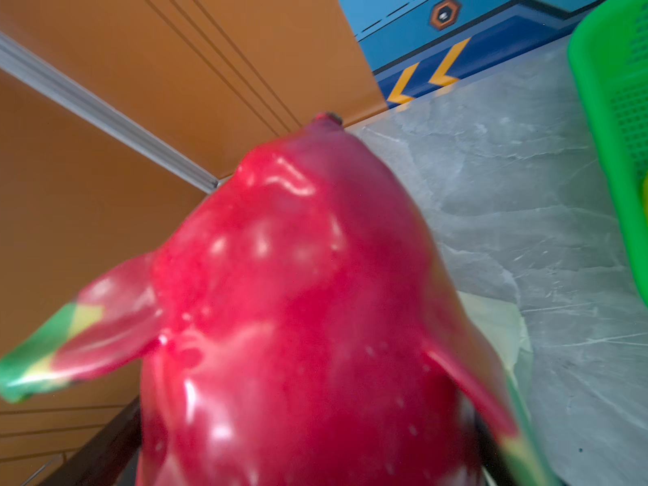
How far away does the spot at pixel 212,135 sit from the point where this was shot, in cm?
72.0 cm

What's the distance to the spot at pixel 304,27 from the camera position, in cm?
46.7 cm

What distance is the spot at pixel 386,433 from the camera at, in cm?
5.6 cm

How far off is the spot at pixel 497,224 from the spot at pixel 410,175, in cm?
16.2 cm

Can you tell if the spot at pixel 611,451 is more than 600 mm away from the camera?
Nope

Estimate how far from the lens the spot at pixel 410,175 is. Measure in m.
0.504 m

